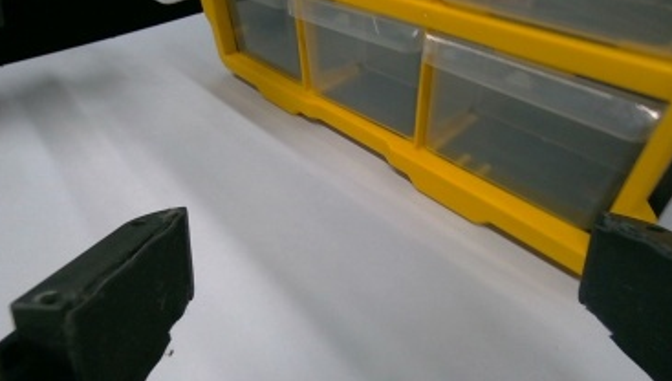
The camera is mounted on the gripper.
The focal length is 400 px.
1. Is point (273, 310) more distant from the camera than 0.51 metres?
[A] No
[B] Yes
[A] No
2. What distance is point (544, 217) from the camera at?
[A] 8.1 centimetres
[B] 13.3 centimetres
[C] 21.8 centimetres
[C] 21.8 centimetres
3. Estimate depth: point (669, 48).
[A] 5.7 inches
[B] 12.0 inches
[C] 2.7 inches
[A] 5.7 inches
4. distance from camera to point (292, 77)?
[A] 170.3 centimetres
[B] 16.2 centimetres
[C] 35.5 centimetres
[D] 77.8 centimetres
[C] 35.5 centimetres
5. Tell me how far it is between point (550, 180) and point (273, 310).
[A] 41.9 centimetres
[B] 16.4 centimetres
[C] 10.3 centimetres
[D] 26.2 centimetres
[B] 16.4 centimetres
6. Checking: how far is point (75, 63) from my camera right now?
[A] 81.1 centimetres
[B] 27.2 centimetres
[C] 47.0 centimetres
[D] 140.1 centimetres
[C] 47.0 centimetres
